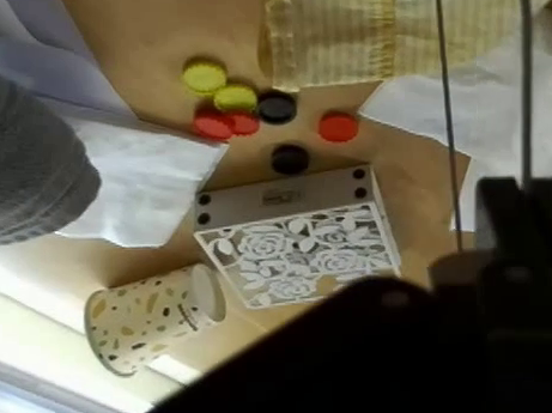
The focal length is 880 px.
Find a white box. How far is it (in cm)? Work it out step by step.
Position in the image: (302, 242)
Edges: (205, 257), (388, 224)
Size in pixels = sqrt((388 - 205)^2 + (257 - 224)^2) = 186 px
Physical size ≈ 15.7 cm
Depth = focal length * physical size / size in pixels = 880 * 15.7 / 186 = 74.3 cm
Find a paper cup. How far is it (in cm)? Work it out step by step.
Position in the image: (153, 315)
Edges: (87, 341), (224, 303)
Size in pixels = sqrt((224 - 87)^2 + (341 - 303)^2) = 142 px
Physical size ≈ 12.6 cm
Depth = focal length * physical size / size in pixels = 880 * 12.6 / 142 = 78.1 cm
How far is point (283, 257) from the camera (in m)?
0.759
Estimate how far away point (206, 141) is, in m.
0.687
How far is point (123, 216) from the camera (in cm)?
74.0
